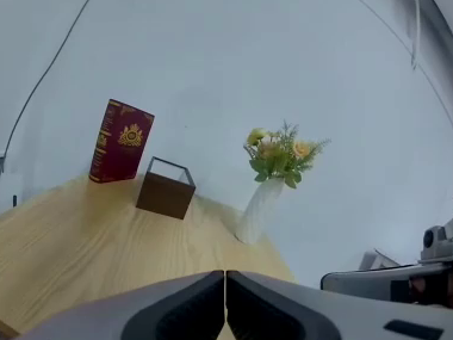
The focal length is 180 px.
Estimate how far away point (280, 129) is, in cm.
67.7
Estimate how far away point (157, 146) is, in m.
0.630
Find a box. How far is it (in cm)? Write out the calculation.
Location: (166, 191)
Edges: (143, 181), (192, 197)
Apparent size = √((192 - 143)² + (197 - 181)²) = 52 px
Real size ≈ 12.6 cm
Depth = focal length · real size / apparent size = 180 · 12.6 / 52 = 43.6 cm
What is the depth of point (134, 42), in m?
0.525
